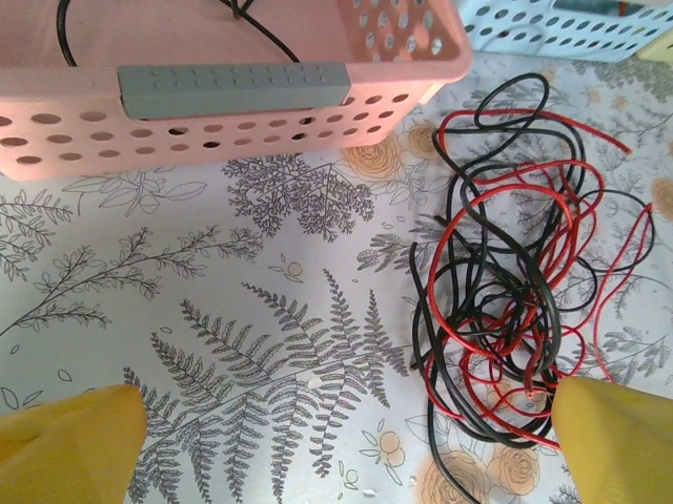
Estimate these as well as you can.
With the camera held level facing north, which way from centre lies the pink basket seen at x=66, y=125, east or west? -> West.
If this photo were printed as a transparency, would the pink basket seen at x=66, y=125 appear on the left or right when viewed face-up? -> Left.
